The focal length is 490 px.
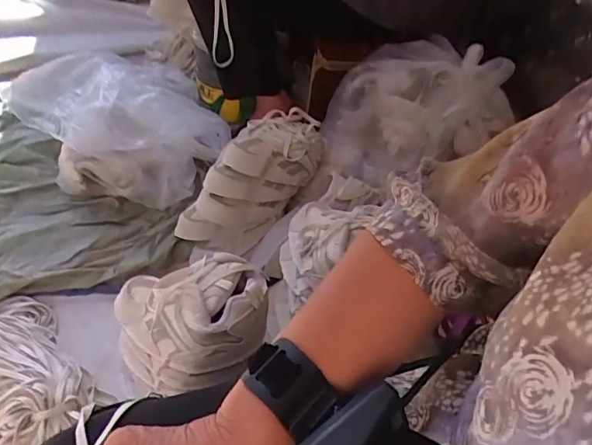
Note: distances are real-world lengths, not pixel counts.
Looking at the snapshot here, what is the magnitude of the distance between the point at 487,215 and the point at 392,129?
678mm

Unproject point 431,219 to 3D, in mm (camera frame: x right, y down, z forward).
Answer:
(79, -2, 290)

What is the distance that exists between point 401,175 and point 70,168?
0.863 m

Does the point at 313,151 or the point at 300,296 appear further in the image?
the point at 313,151

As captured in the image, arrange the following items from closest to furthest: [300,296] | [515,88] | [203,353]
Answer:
[203,353] → [300,296] → [515,88]

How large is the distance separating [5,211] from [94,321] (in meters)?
0.330

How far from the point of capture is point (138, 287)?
0.641 meters

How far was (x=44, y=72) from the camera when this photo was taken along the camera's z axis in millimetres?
1184

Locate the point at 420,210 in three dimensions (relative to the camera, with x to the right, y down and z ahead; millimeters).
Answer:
(74, -7, 295)

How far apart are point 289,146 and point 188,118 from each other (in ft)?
1.042

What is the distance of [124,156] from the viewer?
1.013 m

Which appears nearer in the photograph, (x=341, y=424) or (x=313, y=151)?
(x=341, y=424)

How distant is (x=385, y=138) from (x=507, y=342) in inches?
29.52

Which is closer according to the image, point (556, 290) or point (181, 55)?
point (556, 290)

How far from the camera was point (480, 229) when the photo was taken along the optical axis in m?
0.277

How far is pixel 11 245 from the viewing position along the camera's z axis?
37.72 inches

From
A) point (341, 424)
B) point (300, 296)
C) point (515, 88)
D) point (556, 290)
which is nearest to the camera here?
point (556, 290)

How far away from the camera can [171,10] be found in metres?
1.087

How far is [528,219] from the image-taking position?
262 mm

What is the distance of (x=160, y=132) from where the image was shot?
3.650 ft

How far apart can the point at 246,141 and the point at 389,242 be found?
58.9 centimetres

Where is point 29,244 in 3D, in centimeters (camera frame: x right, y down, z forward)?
(-52.4, 4.3, 96.4)

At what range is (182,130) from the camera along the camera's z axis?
43.57 inches
